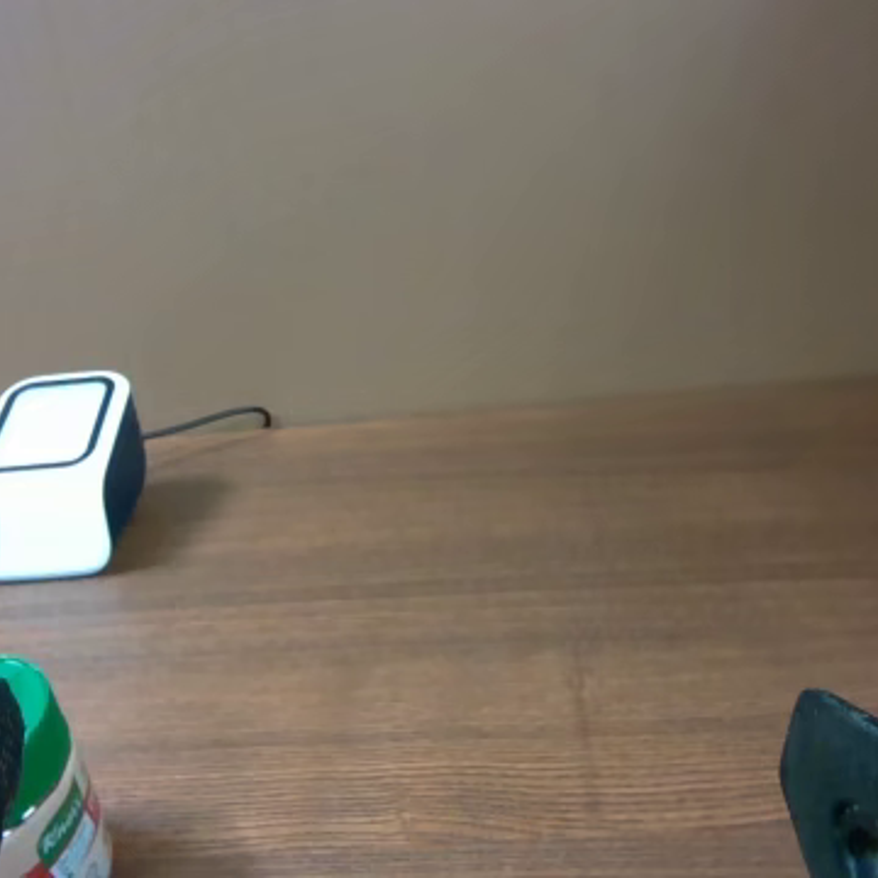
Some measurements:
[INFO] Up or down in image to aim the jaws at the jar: down
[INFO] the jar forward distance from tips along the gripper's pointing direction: 0.10 m
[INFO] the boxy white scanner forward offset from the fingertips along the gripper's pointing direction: 0.33 m
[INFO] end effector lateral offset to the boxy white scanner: left by 0.21 m
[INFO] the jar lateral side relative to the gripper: left
